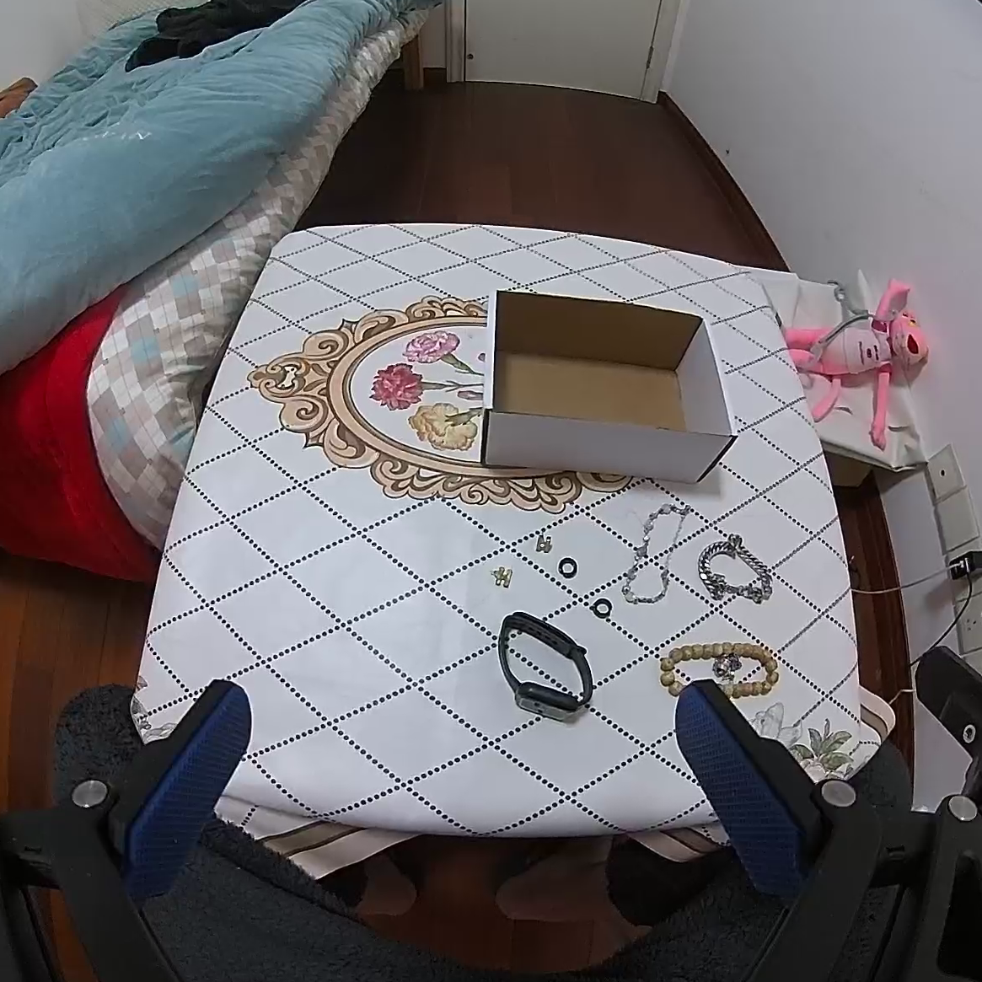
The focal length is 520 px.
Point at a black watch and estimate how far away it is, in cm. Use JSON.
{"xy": [551, 703], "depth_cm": 29.5}
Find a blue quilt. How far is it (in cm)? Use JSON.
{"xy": [111, 167], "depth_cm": 33.8}
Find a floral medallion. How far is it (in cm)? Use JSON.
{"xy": [383, 391], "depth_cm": 41.4}
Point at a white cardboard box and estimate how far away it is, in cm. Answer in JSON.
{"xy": [589, 383], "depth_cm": 41.4}
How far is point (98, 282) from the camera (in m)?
0.368
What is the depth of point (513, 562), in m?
0.360
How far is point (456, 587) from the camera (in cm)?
35.3
